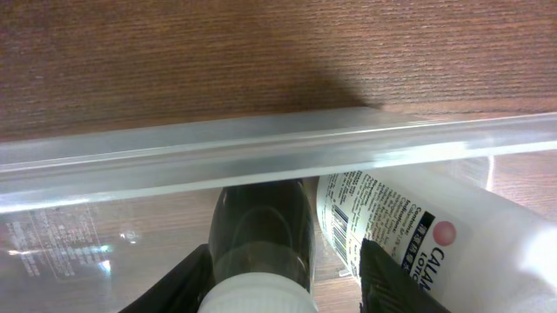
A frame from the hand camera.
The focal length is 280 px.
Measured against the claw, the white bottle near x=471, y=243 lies right.
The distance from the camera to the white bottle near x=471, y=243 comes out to 7 cm.
